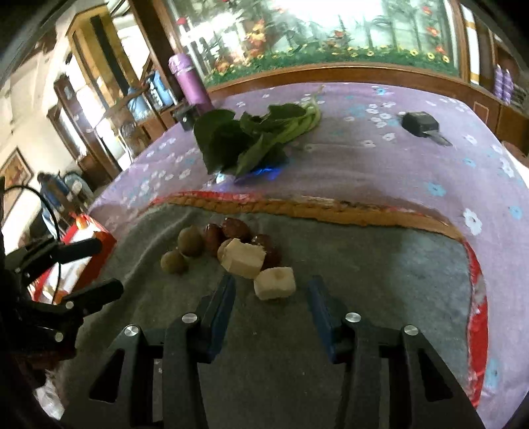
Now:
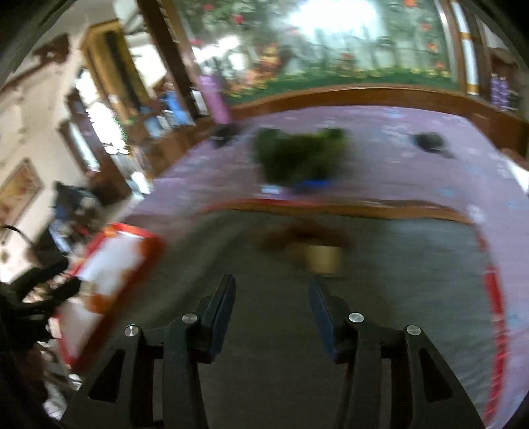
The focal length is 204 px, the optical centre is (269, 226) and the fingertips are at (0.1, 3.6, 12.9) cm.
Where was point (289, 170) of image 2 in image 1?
[240, 156]
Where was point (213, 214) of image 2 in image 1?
[154, 207]
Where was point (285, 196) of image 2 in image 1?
[229, 188]
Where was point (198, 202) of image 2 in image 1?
[152, 192]
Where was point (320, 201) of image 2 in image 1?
[264, 195]
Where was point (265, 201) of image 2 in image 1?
[202, 194]
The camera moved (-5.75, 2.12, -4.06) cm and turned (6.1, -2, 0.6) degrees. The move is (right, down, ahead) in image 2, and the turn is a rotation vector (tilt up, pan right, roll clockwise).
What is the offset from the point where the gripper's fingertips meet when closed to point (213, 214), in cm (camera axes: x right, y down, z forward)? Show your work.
Same point in image 1: (154, 207)
Lens distortion: too large to triangulate
Depth ≈ 27.5 cm
Right of the camera ≈ -7.8 cm
Down from the camera ≈ -1.8 cm
From the fingertips = (right, down, depth) - fingertips = (-7.8, -1.8, 27.5) - (0.1, 3.6, 12.9) = (-7.9, -5.4, 14.6) cm
Between the fingers? no
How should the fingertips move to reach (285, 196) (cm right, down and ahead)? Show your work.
Same point in image 1: (229, 188)
Lens distortion: small
Corrected for the turn = (229, 188) rotated by (-6.1, 2, -0.6) degrees = (237, 211)
Parallax in x = 237 - 285 = -48 px
Pixels from centre = 237 - 269 = -32 px
Depth = (focal length · move right - pixels from centre · move ahead) / parallax = (204 · (-5.75) - (-32) · (-4.06)) / (-48) = (-1173 - 129.92) / (-48) = -1302.92 / (-48) = 27.1 cm
Right of the camera = (x - centre x) · depth / focal length = (285 - 269) · 27.1 / 204 = 2.1 cm
Down from the camera = (y - centre y) · depth / focal length = (196 - 226) · 27.1 / 204 = -4.0 cm
From the fingertips = (right, down, depth) - fingertips = (2.1, -4.0, 27.1) - (0.1, 3.6, 12.9) = (2.0, -7.6, 14.2) cm
Between the fingers? no
